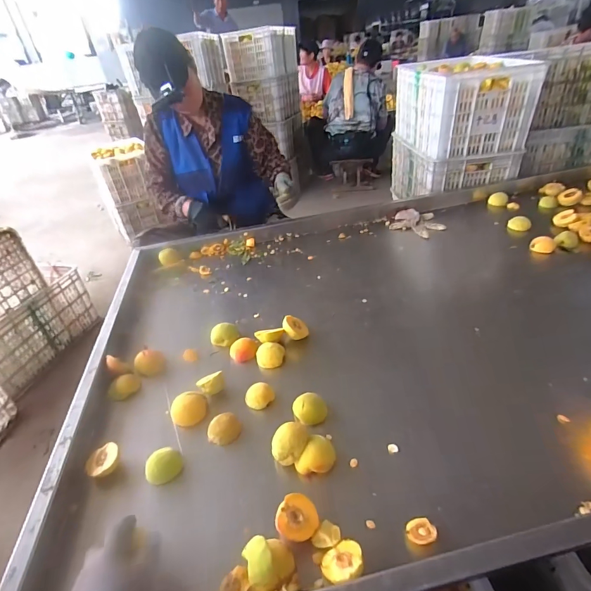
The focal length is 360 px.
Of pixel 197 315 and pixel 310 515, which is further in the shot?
pixel 197 315

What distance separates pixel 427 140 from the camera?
1.370 meters

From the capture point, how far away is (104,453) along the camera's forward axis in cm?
60.6

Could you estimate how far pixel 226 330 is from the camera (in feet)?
2.755

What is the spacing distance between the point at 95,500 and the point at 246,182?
43.61 inches

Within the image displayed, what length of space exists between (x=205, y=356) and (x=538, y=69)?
1393 mm

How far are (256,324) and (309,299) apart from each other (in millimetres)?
161

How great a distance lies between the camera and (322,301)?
3.124ft

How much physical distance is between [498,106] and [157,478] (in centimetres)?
148.8

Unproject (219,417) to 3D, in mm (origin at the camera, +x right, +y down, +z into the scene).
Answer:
(-134, 216, 644)

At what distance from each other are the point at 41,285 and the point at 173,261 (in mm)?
655

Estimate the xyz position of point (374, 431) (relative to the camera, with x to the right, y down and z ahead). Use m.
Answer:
(0.133, 0.231, 0.617)

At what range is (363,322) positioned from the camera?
2.843 ft

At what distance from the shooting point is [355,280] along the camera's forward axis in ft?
3.313

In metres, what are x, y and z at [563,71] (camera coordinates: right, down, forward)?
(1.022, -0.853, 1.377)

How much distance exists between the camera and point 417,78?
4.563 feet

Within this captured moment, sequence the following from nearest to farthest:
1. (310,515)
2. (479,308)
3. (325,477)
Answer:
(310,515) < (325,477) < (479,308)

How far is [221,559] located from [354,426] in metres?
0.277

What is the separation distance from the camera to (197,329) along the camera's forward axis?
35.18 inches

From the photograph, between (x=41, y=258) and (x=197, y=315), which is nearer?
(x=197, y=315)

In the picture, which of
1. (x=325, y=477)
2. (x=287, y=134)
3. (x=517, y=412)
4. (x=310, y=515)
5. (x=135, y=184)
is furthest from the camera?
(x=287, y=134)

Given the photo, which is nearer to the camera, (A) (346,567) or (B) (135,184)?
(A) (346,567)

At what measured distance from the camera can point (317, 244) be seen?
1.213 m
